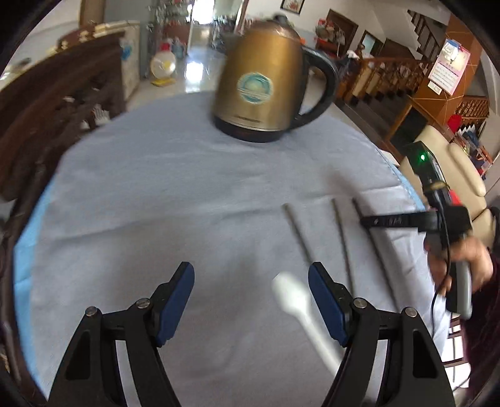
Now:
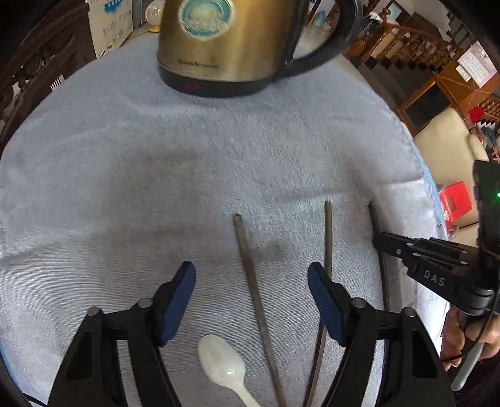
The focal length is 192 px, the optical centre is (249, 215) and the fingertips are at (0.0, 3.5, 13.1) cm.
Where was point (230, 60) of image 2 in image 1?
[266, 117]
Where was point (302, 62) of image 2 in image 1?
[305, 116]
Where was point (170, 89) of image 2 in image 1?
[225, 134]
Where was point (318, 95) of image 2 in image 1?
[318, 137]
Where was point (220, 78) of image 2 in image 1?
[260, 128]
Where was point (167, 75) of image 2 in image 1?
[223, 124]
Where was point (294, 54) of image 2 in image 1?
[300, 111]
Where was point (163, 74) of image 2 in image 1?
[218, 123]
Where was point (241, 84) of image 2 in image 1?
[271, 132]
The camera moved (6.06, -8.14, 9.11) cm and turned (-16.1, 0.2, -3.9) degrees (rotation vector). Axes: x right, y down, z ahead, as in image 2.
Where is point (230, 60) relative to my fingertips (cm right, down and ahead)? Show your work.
Match in image 1: (266, 117)
Lens distortion: too large to triangulate
Depth ≈ 14.2 cm
Right of the camera ≈ -1.9 cm
Down from the camera ≈ -15.1 cm
Offset = (right, down, depth) − fingertips = (-1.9, -15.1, 14.2) − (0.0, 3.5, 13.1) = (-1.9, -18.6, 1.1) cm
If I closed now, would that point be between the fingertips? no
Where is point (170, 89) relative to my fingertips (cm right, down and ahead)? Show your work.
Match in image 1: (225, 134)
Lens distortion: too large to triangulate
Depth ≈ 17.5 cm
Right of the camera ≈ -9.2 cm
Down from the camera ≈ -14.7 cm
Offset = (right, down, depth) − fingertips = (-9.2, -14.7, 17.5) − (0.0, 3.5, 13.1) = (-9.2, -18.2, 4.4) cm
If I closed now, would that point be between the fingertips? no
